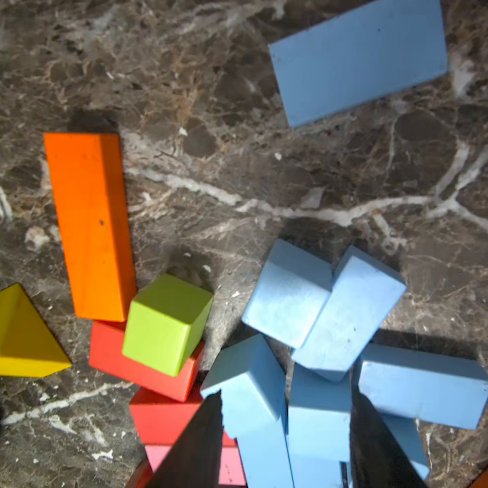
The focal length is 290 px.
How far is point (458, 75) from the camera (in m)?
0.117
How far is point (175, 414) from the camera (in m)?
0.168
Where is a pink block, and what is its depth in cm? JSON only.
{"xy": [231, 477], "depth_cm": 17.7}
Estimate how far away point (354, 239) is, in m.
0.142
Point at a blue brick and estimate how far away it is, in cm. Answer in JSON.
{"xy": [248, 378], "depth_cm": 13.6}
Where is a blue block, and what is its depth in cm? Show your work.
Position in the image: (375, 51)
Edge pixels: (278, 83), (442, 24)
Size in pixels = √((442 − 278)² + (83 − 24)²) = 174 px
Real size ≈ 6.0 cm
Distance = focal length × real size ÷ size in pixels = 290 × 6.0 ÷ 174 = 10.0 cm
